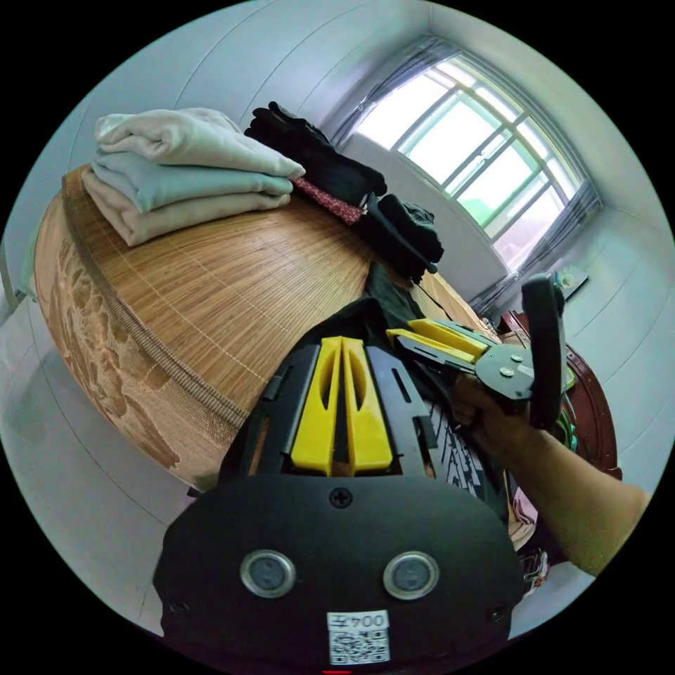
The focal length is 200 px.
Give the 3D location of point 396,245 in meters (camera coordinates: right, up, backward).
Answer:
(0.219, 0.372, -0.682)

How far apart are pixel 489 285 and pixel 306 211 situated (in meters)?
2.667

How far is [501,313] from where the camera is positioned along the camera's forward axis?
2.087 meters

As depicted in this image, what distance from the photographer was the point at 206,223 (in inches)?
10.44

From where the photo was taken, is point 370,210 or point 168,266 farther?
point 370,210

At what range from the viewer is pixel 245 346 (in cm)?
19.1

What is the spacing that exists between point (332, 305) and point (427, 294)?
2.167ft

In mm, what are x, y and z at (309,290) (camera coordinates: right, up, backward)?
(-49, 89, -319)

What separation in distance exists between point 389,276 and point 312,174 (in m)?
0.477

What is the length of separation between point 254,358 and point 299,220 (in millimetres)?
467

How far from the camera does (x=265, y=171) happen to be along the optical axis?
285 millimetres

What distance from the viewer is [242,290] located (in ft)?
0.758

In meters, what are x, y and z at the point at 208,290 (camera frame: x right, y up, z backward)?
(-0.155, 0.064, -0.200)

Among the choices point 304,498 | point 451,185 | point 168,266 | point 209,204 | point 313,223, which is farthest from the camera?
point 451,185

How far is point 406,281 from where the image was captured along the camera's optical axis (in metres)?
0.734

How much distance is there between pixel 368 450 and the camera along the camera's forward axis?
0.064m

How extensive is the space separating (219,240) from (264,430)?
0.320 m

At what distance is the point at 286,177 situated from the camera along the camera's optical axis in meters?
0.374

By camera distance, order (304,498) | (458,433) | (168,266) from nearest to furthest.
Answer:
(304,498) < (168,266) < (458,433)

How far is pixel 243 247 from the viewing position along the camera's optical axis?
28.3cm

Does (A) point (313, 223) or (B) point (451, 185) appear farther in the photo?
(B) point (451, 185)

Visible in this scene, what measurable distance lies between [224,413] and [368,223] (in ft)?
2.491

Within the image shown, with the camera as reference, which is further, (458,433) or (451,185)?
(451,185)
